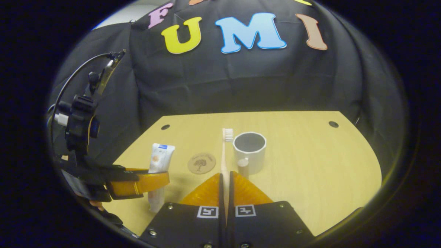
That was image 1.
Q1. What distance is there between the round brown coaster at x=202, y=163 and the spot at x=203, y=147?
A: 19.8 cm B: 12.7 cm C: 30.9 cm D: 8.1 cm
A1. D

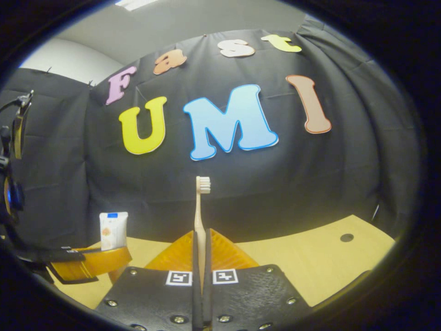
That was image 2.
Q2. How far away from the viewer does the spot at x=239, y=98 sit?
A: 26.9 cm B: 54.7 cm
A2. B

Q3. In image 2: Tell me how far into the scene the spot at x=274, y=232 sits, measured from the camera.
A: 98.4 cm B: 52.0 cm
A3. B

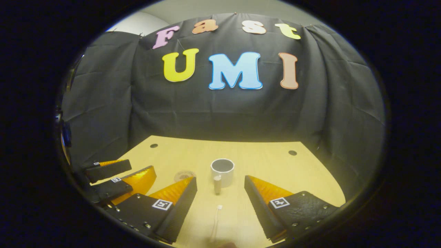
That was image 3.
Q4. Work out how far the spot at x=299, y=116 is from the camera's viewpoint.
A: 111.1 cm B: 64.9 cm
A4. B

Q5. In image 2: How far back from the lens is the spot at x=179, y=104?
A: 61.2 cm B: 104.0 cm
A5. A

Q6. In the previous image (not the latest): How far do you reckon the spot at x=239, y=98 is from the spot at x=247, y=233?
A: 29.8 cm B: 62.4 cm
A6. B

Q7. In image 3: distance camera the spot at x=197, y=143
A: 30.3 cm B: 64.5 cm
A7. B

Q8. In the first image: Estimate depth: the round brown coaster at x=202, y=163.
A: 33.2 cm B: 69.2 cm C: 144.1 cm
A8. A

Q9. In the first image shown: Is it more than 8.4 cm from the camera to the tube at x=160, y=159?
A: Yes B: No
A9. A

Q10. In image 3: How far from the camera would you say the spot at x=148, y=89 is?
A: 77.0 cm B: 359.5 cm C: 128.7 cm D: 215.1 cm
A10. A

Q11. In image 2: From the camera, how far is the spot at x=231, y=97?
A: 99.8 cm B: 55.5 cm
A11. B

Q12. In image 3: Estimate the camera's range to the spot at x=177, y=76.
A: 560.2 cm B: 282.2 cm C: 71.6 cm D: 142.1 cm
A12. C

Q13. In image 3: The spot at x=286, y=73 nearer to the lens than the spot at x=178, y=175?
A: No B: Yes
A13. A

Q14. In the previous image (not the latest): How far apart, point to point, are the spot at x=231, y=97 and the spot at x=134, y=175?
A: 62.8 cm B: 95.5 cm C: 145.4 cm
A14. A

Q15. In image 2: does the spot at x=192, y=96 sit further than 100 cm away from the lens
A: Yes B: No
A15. B

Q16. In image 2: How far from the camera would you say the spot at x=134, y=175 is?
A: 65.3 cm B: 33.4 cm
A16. A

